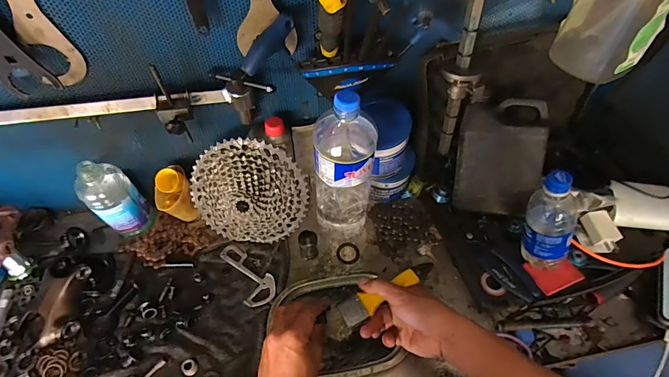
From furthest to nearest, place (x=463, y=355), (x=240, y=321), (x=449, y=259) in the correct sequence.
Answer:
(x=449, y=259), (x=240, y=321), (x=463, y=355)

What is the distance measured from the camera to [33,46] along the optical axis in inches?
17.31

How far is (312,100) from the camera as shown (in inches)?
23.89

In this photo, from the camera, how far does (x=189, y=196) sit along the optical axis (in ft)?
2.080

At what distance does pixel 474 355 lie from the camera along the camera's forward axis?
0.426 m

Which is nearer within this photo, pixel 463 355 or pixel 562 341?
pixel 463 355

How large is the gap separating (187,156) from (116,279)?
241mm

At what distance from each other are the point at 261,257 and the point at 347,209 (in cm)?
17.6

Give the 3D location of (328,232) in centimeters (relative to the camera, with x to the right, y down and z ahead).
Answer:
(-1.1, 8.2, 68.3)

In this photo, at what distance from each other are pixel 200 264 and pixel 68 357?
0.226 metres

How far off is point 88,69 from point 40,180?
11.34 inches

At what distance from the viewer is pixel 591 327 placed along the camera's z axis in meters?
0.576

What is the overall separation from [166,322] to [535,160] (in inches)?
25.11

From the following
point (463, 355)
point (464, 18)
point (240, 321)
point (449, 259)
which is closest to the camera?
point (463, 355)

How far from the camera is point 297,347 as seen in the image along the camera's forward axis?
16.91 inches

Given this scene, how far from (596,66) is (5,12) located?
1.917 ft

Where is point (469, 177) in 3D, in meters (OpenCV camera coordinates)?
(0.227, -0.018, 0.619)

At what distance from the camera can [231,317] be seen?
594mm

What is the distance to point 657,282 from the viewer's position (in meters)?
0.603

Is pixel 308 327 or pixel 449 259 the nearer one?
pixel 308 327

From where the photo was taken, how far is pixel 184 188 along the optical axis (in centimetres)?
62.9

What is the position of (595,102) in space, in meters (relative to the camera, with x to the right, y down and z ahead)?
(0.527, -0.174, 0.747)

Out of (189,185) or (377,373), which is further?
(189,185)
